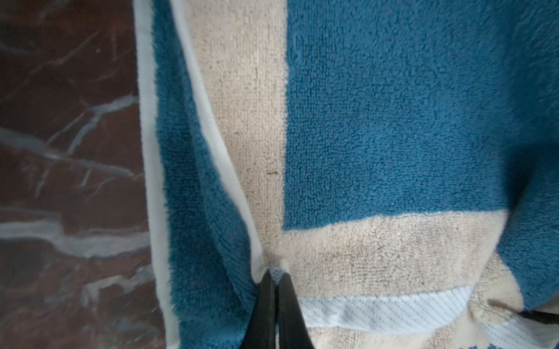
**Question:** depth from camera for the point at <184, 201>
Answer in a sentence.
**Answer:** The estimated depth of the point at <184, 201> from the camera is 8.7 centimeters.

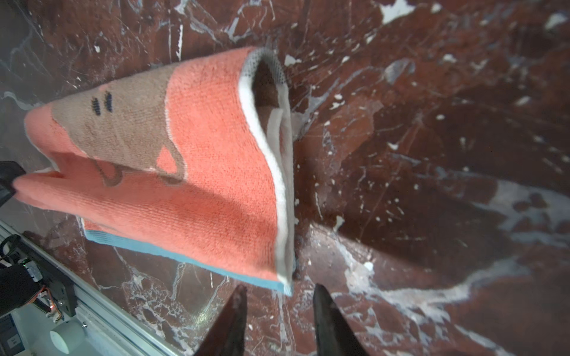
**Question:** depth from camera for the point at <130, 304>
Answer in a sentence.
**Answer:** The estimated depth of the point at <130, 304> from the camera is 25.5 centimeters.

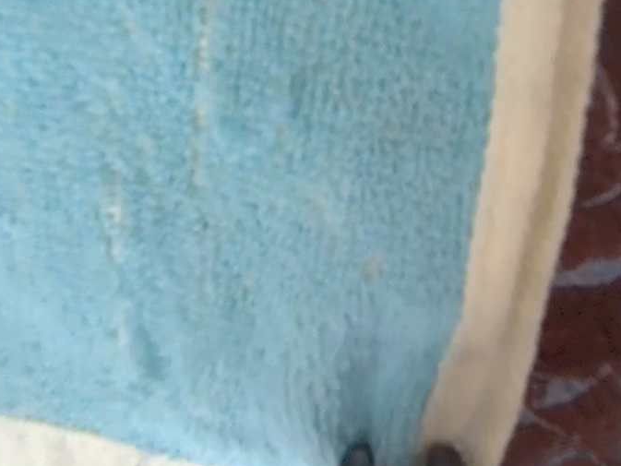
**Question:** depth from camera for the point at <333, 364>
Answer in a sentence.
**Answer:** The estimated depth of the point at <333, 364> from the camera is 9.8 centimeters.

